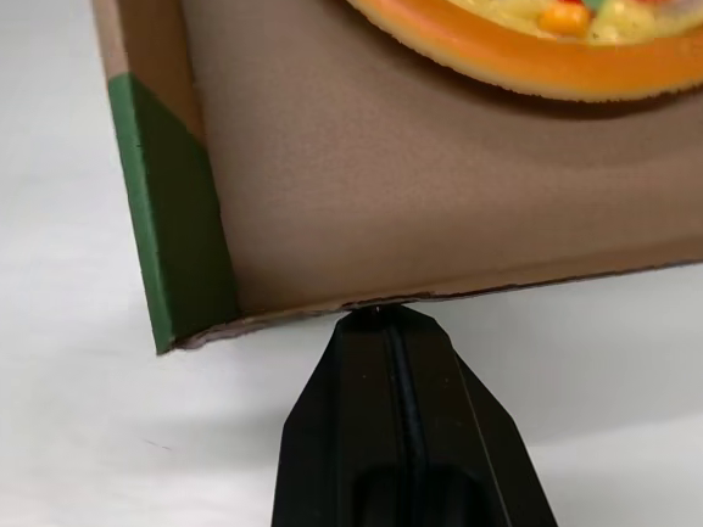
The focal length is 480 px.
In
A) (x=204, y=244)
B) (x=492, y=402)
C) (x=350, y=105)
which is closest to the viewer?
(x=492, y=402)

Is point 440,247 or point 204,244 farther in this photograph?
point 440,247

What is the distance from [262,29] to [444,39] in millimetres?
48

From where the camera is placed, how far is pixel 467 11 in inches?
4.79

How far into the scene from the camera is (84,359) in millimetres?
120

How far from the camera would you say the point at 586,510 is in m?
0.125

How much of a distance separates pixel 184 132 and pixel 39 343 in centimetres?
6.6

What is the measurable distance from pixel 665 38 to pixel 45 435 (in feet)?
0.623

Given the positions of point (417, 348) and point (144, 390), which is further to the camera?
point (144, 390)

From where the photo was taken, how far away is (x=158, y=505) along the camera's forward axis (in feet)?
0.389

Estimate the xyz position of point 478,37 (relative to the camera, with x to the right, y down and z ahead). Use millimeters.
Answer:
(32, -57, 122)

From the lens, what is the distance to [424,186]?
130 mm

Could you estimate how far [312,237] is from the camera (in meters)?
0.127

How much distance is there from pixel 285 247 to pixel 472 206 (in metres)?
0.052

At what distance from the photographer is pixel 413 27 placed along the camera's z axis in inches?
4.77

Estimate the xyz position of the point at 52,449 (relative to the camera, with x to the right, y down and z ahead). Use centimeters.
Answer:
(-7.6, 4.7, 11.8)

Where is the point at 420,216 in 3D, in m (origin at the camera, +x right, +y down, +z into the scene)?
(0.019, -0.013, 0.130)

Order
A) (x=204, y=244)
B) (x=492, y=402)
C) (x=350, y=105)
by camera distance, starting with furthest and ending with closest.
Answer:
(x=350, y=105) → (x=204, y=244) → (x=492, y=402)

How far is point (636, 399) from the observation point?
0.128 m

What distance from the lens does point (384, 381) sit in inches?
2.68

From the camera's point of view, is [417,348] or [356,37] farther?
[356,37]

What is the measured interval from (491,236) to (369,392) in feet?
0.256
